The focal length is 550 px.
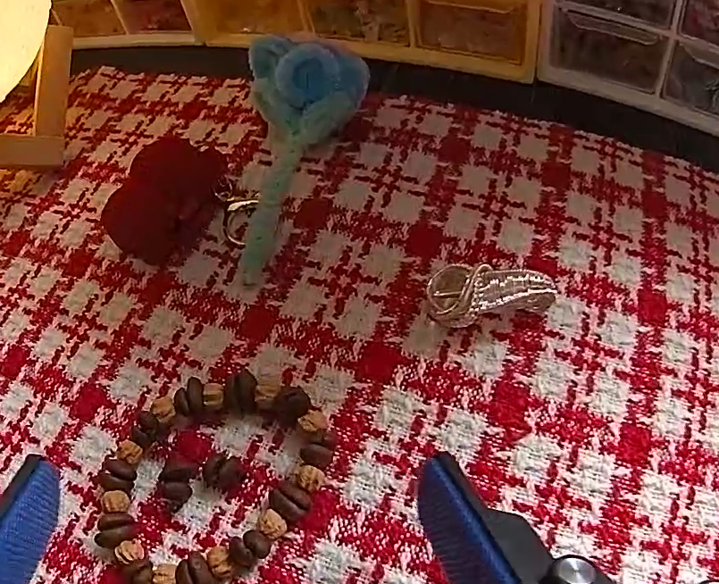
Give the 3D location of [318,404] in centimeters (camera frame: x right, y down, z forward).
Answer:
(-1.2, 3.3, 16.2)

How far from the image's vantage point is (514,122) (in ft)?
0.738

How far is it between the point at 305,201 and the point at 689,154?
17.2cm

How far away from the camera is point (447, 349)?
0.558 ft

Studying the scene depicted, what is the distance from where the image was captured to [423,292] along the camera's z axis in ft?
0.599

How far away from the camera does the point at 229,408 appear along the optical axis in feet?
0.534

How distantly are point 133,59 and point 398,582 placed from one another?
303 millimetres

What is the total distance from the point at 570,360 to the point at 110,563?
153mm

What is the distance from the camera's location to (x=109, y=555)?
0.455 ft

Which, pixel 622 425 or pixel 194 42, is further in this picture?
pixel 194 42

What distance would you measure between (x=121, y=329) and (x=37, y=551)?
0.107m

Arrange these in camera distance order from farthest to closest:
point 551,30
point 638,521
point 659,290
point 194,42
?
point 194,42, point 551,30, point 659,290, point 638,521

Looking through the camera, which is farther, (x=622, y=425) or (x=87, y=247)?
(x=87, y=247)

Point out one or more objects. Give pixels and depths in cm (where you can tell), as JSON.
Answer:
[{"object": "red-and-white checked cloth", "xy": [640, 454], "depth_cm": 14.6}, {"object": "brown bead bracelet", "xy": [216, 486]}, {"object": "blue fuzzy flower", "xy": [301, 87], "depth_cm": 19.6}]

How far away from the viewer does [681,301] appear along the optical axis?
0.562 feet

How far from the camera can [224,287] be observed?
18.9cm

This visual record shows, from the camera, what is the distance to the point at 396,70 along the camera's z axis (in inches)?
9.97

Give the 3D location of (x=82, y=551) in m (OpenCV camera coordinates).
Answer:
(-0.081, 0.080, 0.139)
